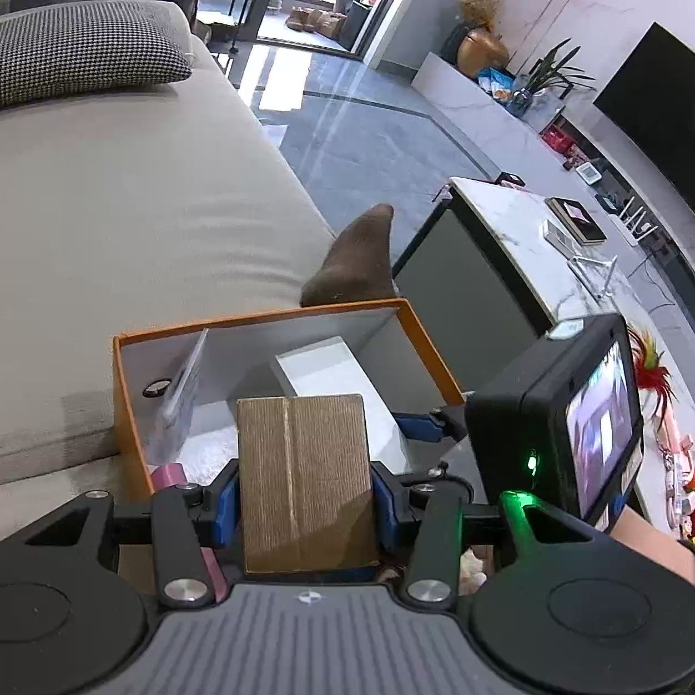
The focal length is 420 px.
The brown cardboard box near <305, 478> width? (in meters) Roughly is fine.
0.04
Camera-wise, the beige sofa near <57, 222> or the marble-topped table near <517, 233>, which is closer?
beige sofa
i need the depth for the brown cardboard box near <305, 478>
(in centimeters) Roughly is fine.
12
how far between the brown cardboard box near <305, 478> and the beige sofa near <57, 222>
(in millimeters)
384
